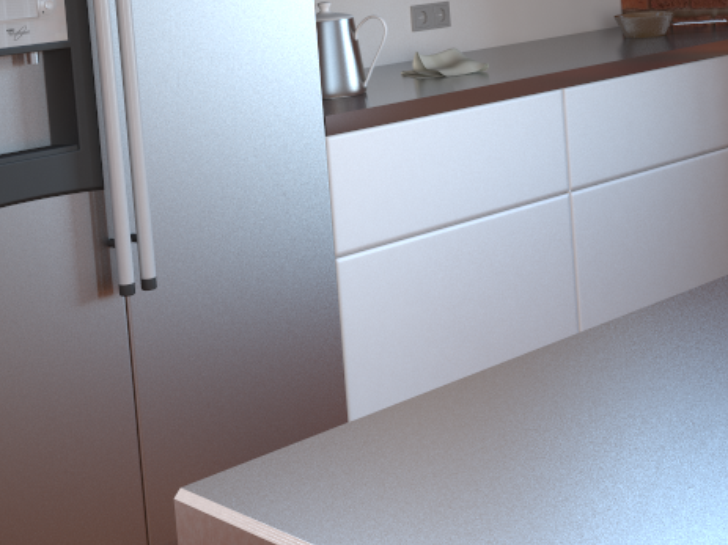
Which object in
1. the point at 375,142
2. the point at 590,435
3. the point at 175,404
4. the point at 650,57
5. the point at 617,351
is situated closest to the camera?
the point at 590,435

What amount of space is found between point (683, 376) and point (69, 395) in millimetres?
1832

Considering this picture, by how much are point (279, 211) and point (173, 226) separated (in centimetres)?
27

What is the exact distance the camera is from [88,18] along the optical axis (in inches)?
104

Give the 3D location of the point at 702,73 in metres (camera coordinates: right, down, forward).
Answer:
(0.99, -0.58, 3.99)

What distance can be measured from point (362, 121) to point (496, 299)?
643mm

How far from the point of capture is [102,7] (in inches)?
102

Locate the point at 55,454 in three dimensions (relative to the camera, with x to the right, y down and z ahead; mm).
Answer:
(-582, 336, 2739)

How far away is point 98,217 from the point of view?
8.93ft

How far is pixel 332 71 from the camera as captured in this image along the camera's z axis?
3.36m

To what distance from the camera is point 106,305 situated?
2.76 metres

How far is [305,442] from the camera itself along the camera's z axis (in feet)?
3.40

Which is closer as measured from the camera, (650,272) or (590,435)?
(590,435)

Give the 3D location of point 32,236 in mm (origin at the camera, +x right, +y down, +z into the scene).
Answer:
(-620, -71, 2634)

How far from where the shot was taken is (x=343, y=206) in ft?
10.3

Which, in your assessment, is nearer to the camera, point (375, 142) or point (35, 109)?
point (35, 109)

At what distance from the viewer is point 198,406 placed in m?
2.94

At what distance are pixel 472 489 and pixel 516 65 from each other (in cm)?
299

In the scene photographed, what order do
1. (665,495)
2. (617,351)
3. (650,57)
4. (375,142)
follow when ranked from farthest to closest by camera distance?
(650,57) > (375,142) > (617,351) > (665,495)

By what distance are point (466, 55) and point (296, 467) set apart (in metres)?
3.32

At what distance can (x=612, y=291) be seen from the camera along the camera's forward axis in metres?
3.82

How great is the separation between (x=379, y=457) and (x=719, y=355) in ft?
1.05

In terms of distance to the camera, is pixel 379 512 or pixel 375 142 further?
pixel 375 142
